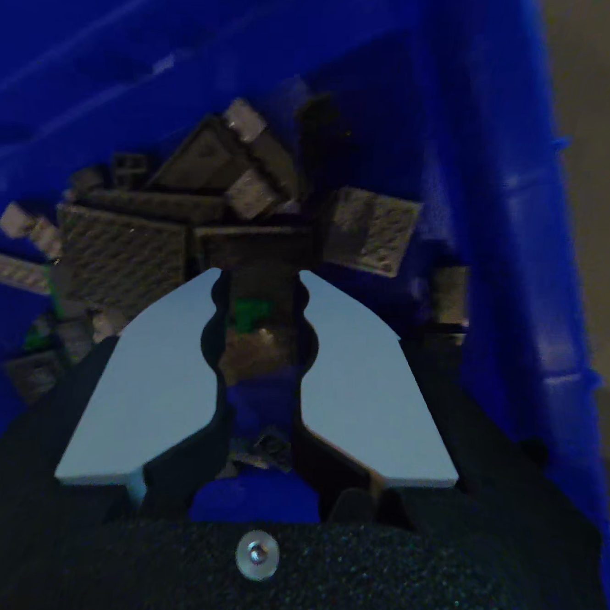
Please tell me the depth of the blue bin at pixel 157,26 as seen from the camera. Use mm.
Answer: approx. 89mm
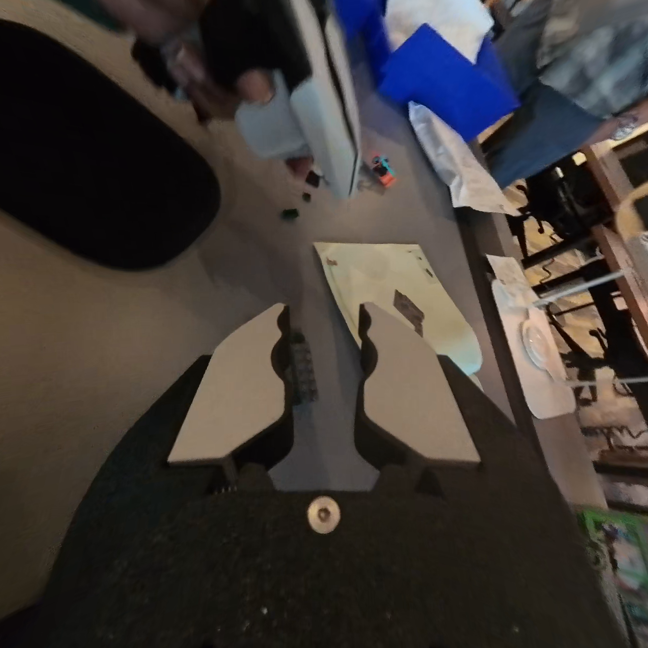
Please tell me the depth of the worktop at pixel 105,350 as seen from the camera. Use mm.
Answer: approx. 170mm
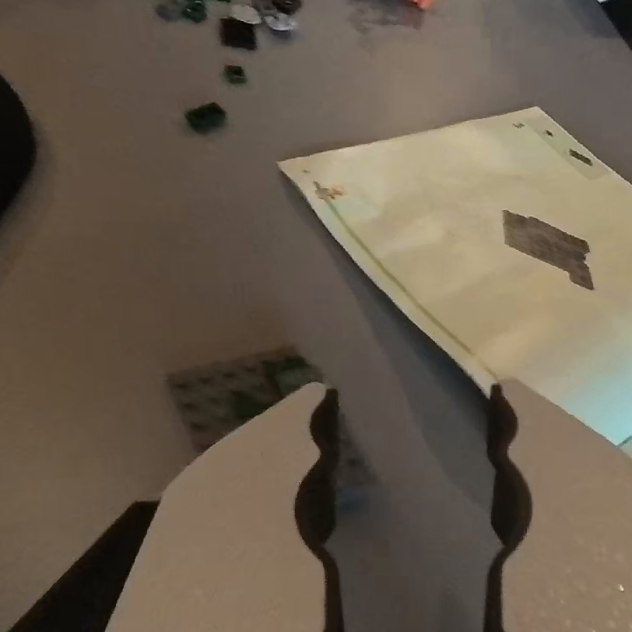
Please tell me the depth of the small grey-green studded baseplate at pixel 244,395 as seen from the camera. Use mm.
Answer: approx. 228mm
